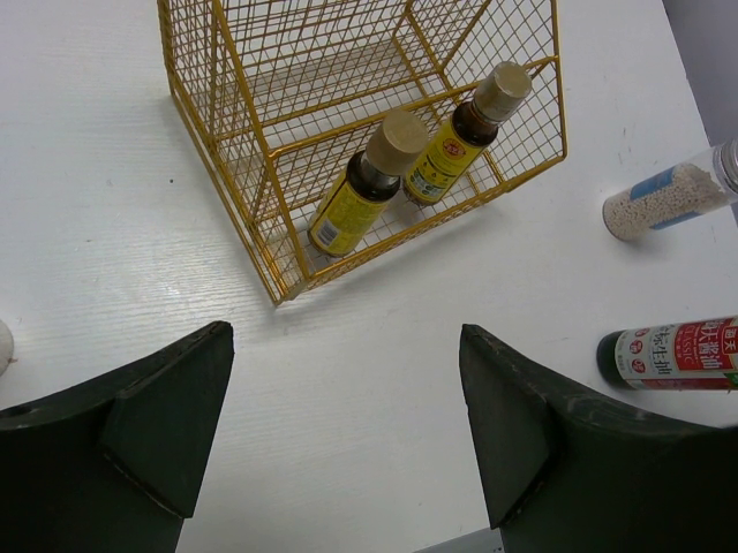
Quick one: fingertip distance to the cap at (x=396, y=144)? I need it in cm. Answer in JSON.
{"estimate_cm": 13.2}
